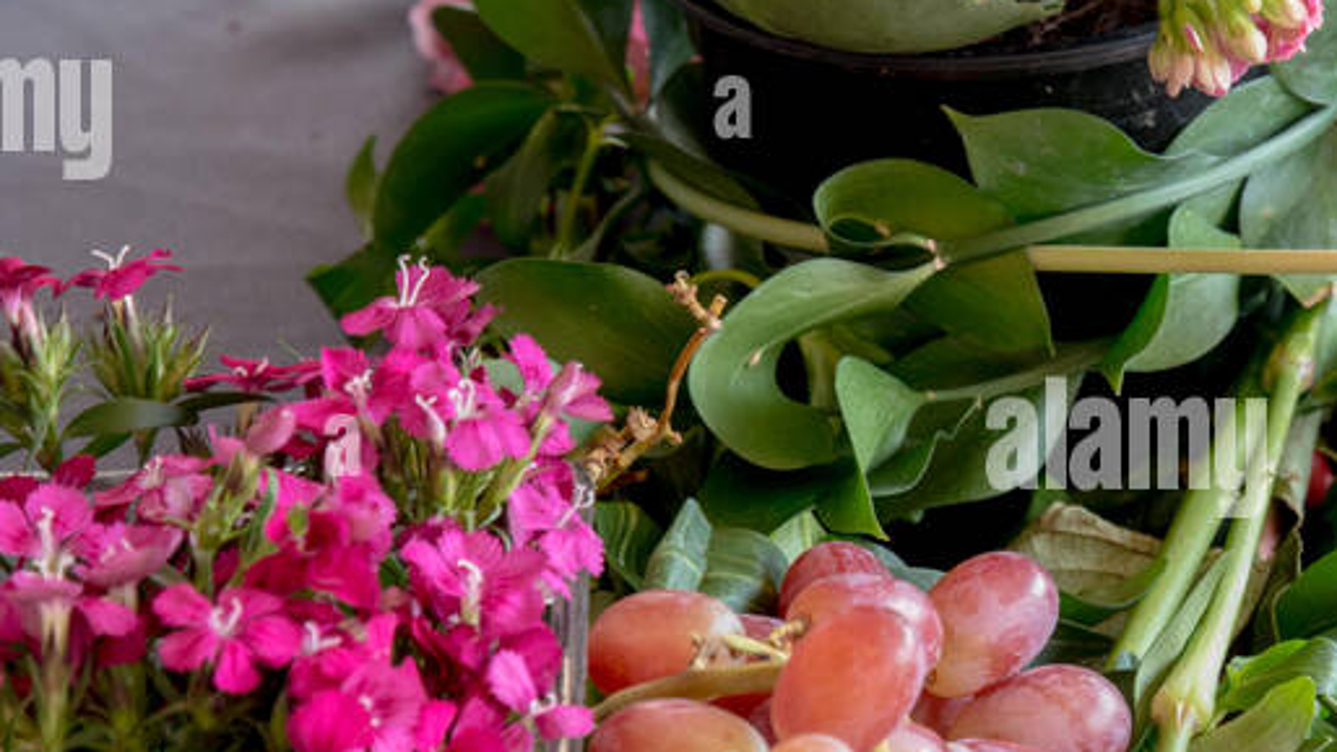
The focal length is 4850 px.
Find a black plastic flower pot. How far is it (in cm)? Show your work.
Pixel: (898, 97)
Opposite edges: (695, 97), (1195, 97)
Size in the image = 1195 − 695 = 500 px
Real size ≈ 10.4 cm
Depth = focal length × real size / size in the image = 4850 × 10.4 / 500 = 100.9 cm
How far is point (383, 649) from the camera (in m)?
0.837
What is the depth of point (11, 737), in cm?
85.0
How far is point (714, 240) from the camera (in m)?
1.059
